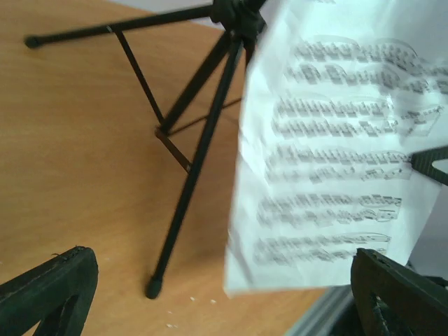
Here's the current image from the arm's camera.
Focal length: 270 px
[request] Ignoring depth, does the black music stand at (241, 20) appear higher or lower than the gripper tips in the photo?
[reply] higher
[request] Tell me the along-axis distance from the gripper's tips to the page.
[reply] 0.149 m
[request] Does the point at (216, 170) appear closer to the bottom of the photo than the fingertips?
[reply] no
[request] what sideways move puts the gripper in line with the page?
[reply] right 0.095 m
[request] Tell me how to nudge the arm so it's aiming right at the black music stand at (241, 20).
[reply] right 0.015 m, then up 0.084 m
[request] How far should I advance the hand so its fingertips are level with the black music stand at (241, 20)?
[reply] 0.233 m
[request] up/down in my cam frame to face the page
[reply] up
